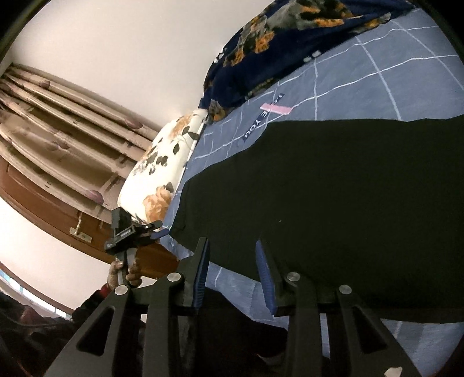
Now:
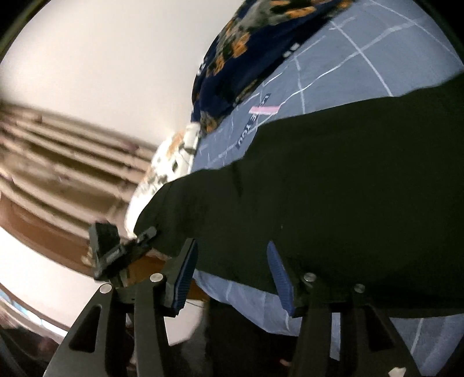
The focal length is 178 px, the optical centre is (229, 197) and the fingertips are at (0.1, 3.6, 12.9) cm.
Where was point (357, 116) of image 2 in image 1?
[363, 130]
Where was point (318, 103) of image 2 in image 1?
[330, 112]
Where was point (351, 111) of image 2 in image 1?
[360, 127]
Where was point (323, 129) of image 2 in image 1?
[331, 136]
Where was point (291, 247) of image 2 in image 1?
[282, 245]
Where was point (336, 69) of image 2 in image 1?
[352, 83]
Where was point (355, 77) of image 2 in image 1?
[369, 95]
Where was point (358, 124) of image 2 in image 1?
[363, 138]
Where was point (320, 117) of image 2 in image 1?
[329, 127]
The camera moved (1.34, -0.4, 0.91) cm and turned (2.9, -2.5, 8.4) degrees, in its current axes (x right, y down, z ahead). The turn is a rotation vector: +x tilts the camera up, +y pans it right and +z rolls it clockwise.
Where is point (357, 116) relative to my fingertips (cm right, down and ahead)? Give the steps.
In image 1: (363, 130)
Lens distortion: too large to triangulate
Depth by eye ≈ 11.9 cm
Right of the camera ≈ 11.7 cm
Down from the camera ≈ -7.5 cm
From the fingertips = (right, down, depth) - fingertips = (11.7, -7.5, 11.9) - (0.1, 3.6, 12.9) = (11.6, -11.1, -1.0) cm
Is that point where the fingertips would close? no
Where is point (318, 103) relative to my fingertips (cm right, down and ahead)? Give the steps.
In image 1: (330, 112)
Lens distortion: too large to triangulate
Depth by eye ≈ 17.6 cm
Right of the camera ≈ 11.0 cm
Down from the camera ≈ -11.6 cm
From the fingertips = (right, down, depth) - fingertips = (11.0, -11.6, 17.6) - (0.1, 3.6, 12.9) = (10.9, -15.2, 4.7) cm
Is that point where the fingertips would close? no
